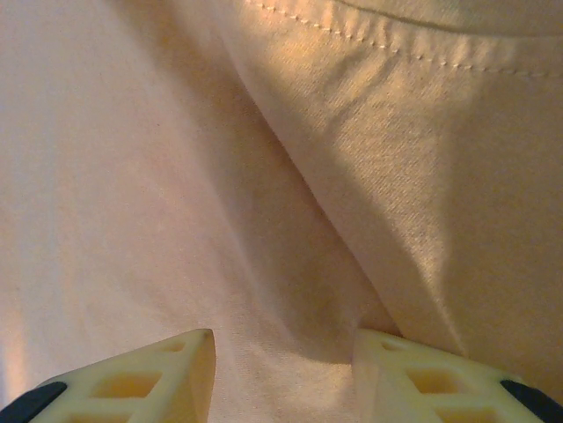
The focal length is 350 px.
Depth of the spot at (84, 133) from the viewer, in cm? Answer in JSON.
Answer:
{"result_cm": 16.7}
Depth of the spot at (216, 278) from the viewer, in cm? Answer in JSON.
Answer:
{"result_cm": 12.7}
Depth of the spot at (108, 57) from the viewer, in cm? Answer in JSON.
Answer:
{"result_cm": 14.8}
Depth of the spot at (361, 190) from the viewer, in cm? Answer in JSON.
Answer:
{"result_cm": 8.8}
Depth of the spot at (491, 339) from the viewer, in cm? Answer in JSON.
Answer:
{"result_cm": 7.5}
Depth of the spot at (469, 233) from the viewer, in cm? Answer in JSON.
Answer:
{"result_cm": 7.6}
